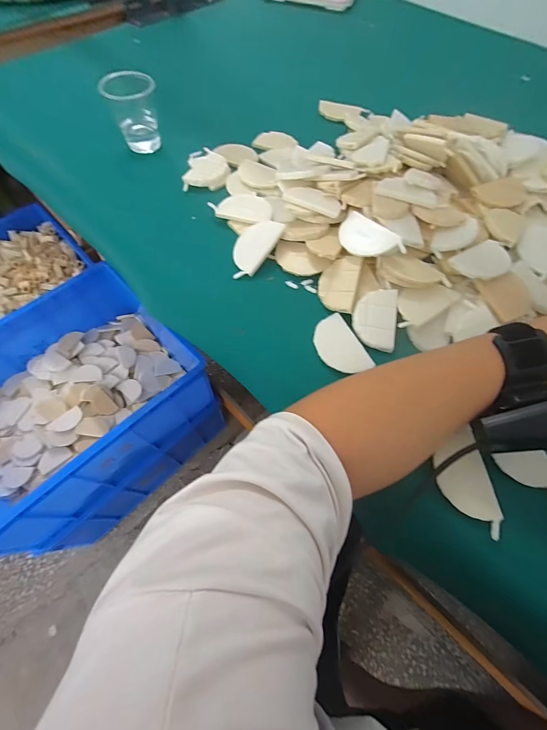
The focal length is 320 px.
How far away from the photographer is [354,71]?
0.778 meters

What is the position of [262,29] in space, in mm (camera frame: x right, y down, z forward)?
(-26, -799, 754)

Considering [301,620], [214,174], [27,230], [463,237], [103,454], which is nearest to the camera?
[301,620]

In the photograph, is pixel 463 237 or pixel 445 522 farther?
pixel 463 237

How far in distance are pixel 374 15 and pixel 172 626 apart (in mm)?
1100

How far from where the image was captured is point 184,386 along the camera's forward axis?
667mm

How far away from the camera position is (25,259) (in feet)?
3.573

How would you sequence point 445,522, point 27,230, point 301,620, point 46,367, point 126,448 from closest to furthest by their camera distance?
point 301,620 < point 445,522 < point 126,448 < point 46,367 < point 27,230

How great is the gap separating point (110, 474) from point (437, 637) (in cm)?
90.0

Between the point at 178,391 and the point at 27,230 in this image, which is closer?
the point at 178,391

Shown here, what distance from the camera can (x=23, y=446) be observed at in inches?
28.57

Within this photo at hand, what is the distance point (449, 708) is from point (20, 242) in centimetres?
162.6

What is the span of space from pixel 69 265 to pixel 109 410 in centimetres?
65.4

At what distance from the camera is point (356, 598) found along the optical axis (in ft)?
2.743

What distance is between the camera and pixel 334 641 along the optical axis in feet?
1.258

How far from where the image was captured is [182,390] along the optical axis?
670 millimetres

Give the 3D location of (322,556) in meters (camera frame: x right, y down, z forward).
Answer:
(0.029, 0.112, 0.185)

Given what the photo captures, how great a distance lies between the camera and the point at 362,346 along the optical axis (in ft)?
1.036

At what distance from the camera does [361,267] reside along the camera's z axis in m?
0.339

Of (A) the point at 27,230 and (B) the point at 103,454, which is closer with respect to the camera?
(B) the point at 103,454

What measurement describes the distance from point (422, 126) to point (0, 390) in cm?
101.0

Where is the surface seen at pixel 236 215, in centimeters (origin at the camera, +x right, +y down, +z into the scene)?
(-4.5, -18.3, 38.8)

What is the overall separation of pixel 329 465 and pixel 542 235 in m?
0.393
